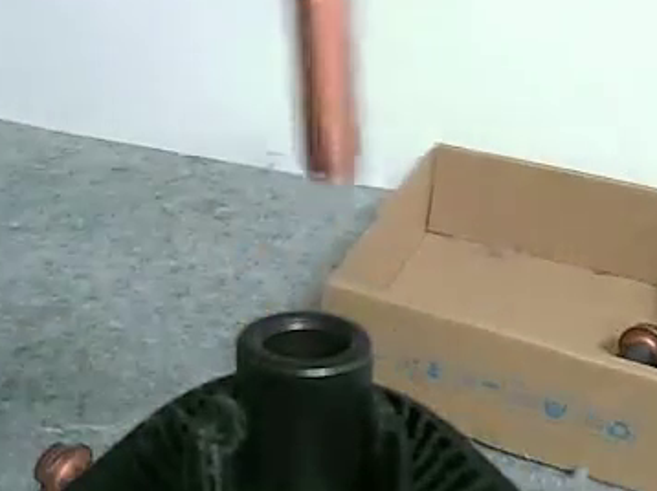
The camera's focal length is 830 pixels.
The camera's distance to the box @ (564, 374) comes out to 279 millimetres.
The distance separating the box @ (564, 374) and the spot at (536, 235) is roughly 153 millimetres.
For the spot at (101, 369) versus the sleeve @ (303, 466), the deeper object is the spot at (101, 369).
